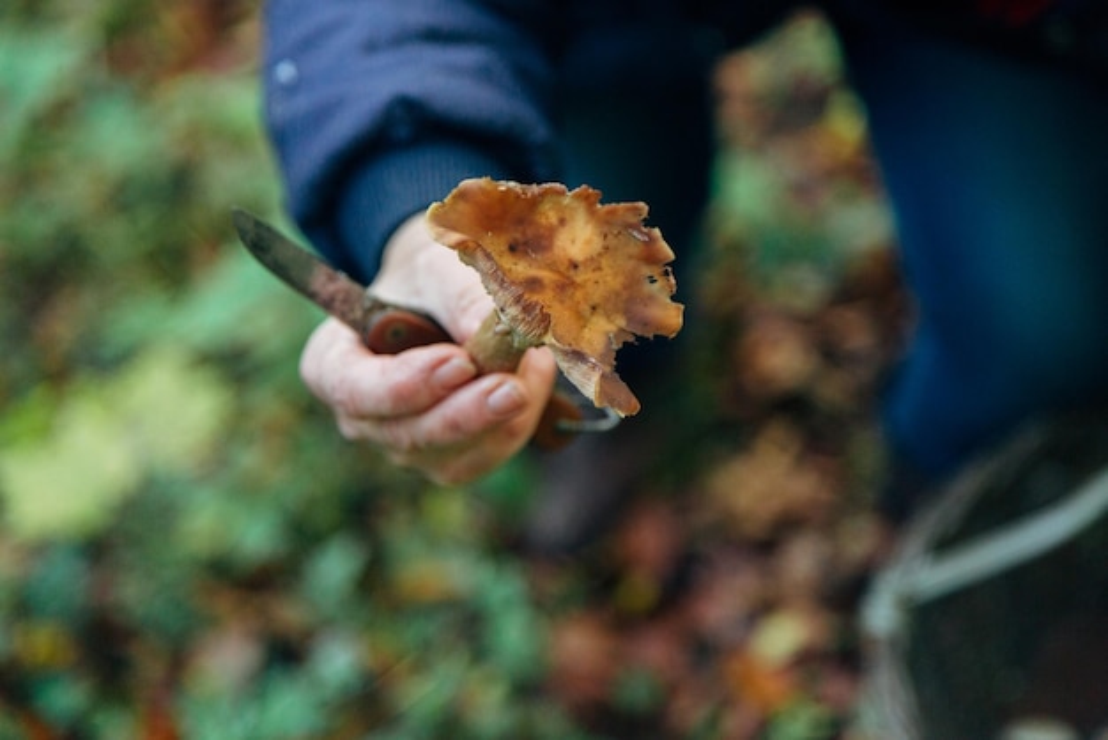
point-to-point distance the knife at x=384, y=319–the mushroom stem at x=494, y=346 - 0.060 meters
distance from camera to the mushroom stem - 0.631 meters
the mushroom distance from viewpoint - 0.596 meters
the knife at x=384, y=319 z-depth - 0.667 meters
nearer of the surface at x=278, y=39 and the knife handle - The knife handle
